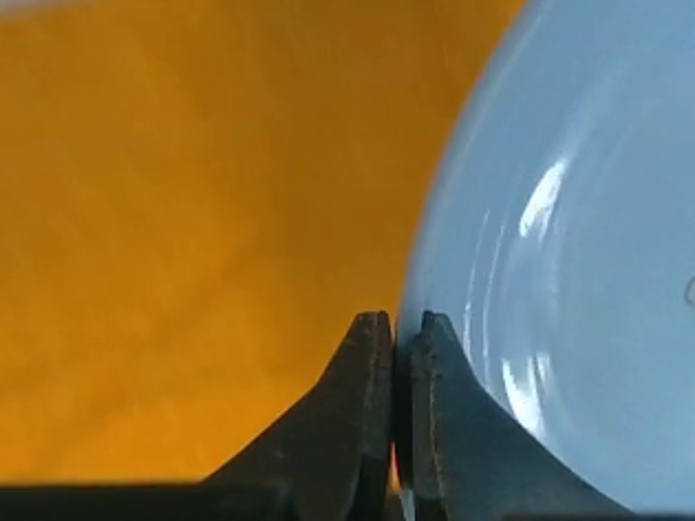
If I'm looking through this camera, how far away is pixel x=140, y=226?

28.0 centimetres.

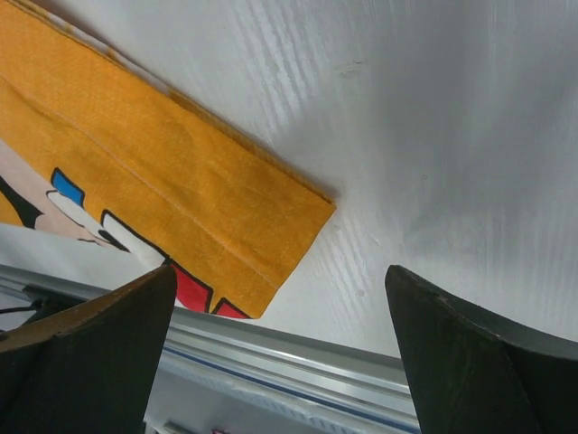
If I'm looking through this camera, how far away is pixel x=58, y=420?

7.2 centimetres.

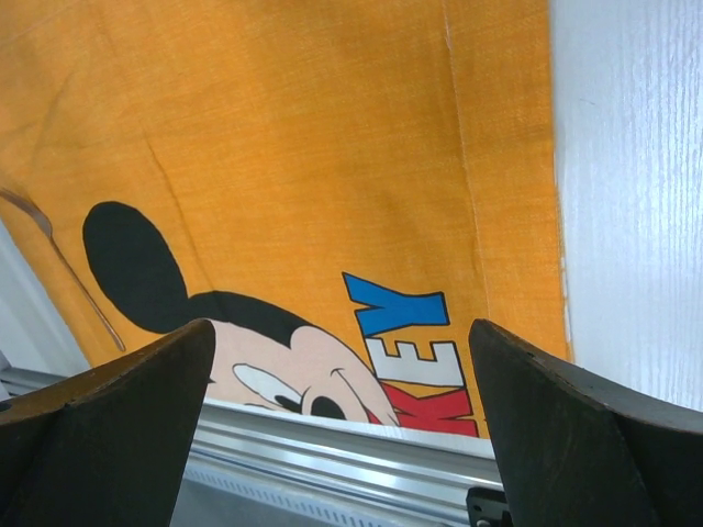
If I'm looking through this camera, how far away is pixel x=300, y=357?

37.9 centimetres.

